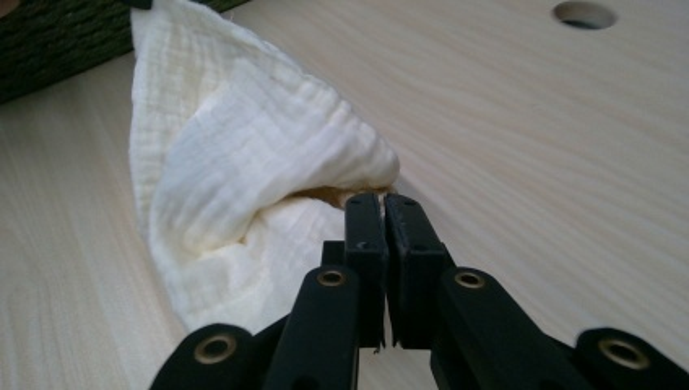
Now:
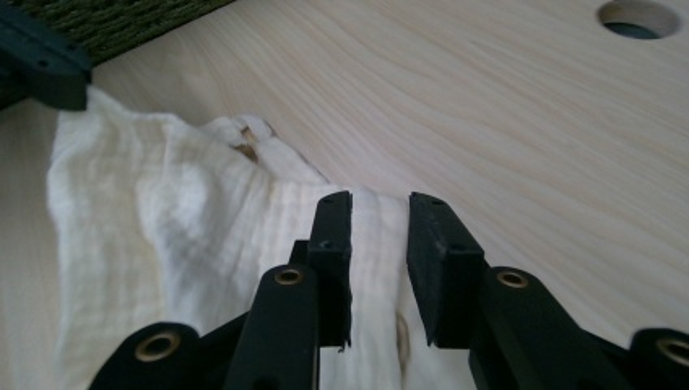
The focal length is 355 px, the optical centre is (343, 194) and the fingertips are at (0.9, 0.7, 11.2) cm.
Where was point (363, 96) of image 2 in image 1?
[365, 71]
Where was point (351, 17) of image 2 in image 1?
[352, 12]
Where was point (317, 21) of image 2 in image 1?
[323, 17]
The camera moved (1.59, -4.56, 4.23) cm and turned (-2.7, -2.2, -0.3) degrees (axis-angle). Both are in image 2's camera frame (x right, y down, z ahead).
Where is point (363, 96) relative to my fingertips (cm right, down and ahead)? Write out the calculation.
Same point in image 1: (365, 71)
Lens distortion: small
Corrected for the turn = (365, 71) rotated by (2.7, 2.2, 0.3) degrees = (380, 52)
Parallax in y = 52 - 96 = -44 px
Pixels from centre = 52 - 194 = -142 px
Depth = (focal length · move down - pixels from centre · move ahead) / parallax = (355 · (-4.56) - (-142) · 4.23) / (-44) = (-1618.8 - (-600.66)) / (-44) = -1018.14 / (-44) = 23.1 cm
Right of the camera = (x - centre x) · depth / focal length = (363 - 343) · 23.1 / 355 = 1.3 cm
Down from the camera = (y - centre y) · depth / focal length = (96 - 194) · 23.1 / 355 = -6.4 cm
Offset = (right, down, depth) - fingertips = (1.3, -6.4, 23.1) - (0.9, 0.7, 11.2) = (0.4, -7.1, 11.9) cm
Would closing now pinch that exact spot? no
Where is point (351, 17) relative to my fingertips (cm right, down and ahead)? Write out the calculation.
Same point in image 1: (352, 12)
Lens distortion: small
Corrected for the turn = (352, 12) rotated by (2.7, 2.2, 0.3) degrees = (367, -10)
Parallax in y = -10 - 17 = -27 px
Pixels from centre = -10 - 194 = -204 px
Depth = (focal length · move down - pixels from centre · move ahead) / parallax = (355 · (-4.56) - (-204) · 4.23) / (-27) = (-1618.8 - (-862.92)) / (-27) = -755.88 / (-27) = 28.0 cm
Right of the camera = (x - centre x) · depth / focal length = (351 - 343) · 28.0 / 355 = 0.6 cm
Down from the camera = (y - centre y) · depth / focal length = (17 - 194) · 28.0 / 355 = -14.0 cm
Offset = (right, down, depth) - fingertips = (0.6, -14.0, 28.0) - (0.9, 0.7, 11.2) = (-0.3, -14.7, 16.8) cm
Would closing now pinch that exact spot? no
